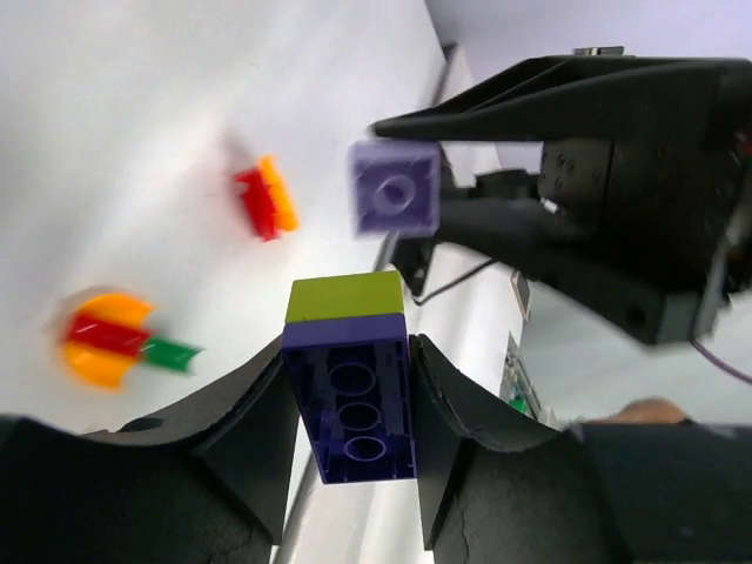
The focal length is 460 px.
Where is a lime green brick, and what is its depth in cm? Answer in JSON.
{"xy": [374, 293], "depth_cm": 12.7}
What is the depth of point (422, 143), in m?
0.168
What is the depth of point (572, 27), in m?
0.609
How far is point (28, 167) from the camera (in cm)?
20.7
